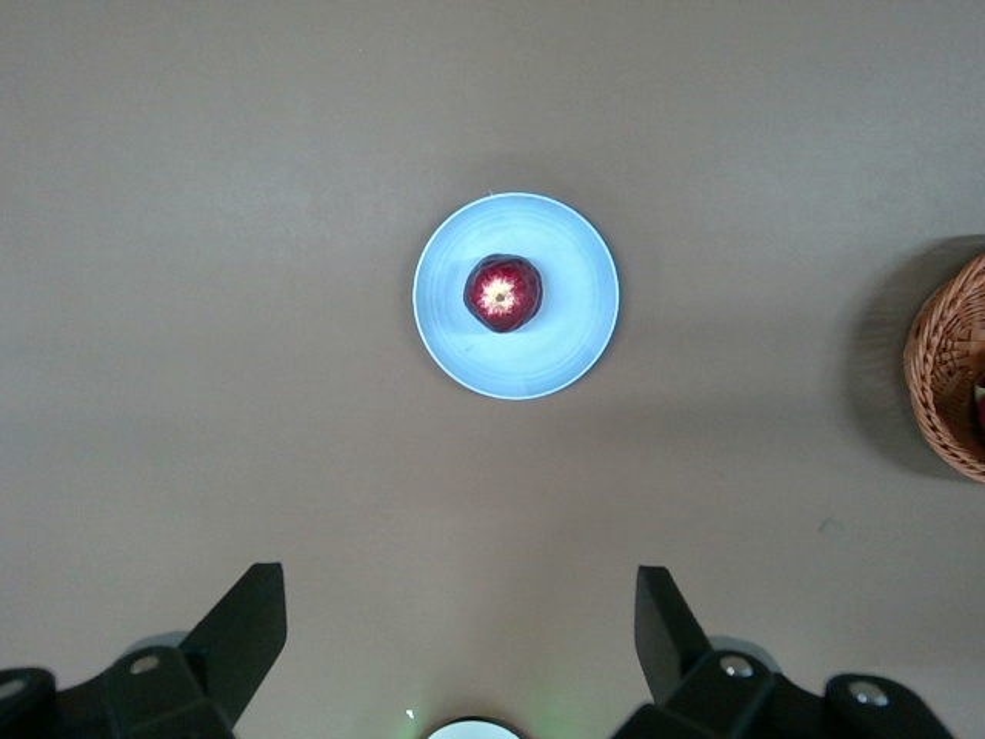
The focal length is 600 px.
In its own camera frame, must the tool tip rise or drop to point straight at the blue plate @ (534, 361)? up
how far is the hand from the dark red apple @ (504, 280) at the finger tips
Answer in millimeters. Number only. 380
Q: lateral offset of the blue plate @ (534, 361) from the end effector's fingertips. Answer in millimeters. right: 47
What's the depth to the blue plate @ (534, 361)? Answer in millimeters. Number only. 602
